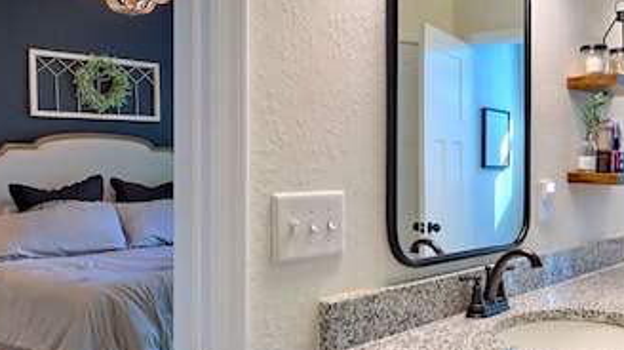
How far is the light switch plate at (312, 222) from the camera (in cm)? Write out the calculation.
Edge pixels: (270, 227), (344, 227)
Real size: about 13.0 cm
Apparent size = 344 - 270 = 74 px
Focal length: about 610 px
Distance = focal length * real size / apparent size = 610 * 13.0 / 74 = 107.2 cm
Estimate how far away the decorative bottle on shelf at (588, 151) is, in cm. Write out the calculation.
Edge pixels: (588, 131), (586, 171)
Real size: about 12.7 cm
Apparent size = sqrt((588 - 586)^2 + (171 - 131)^2) = 40 px
Distance = focal length * real size / apparent size = 610 * 12.7 / 40 = 193.7 cm
